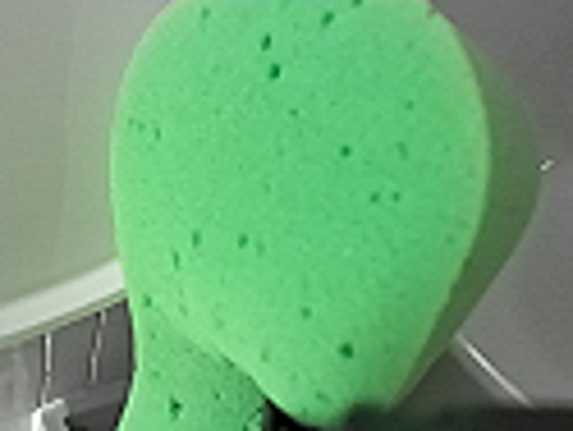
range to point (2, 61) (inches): 7.3
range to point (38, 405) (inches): 24.5
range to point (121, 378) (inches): 29.1
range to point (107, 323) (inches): 25.5
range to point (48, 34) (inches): 7.5
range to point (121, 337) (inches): 27.0
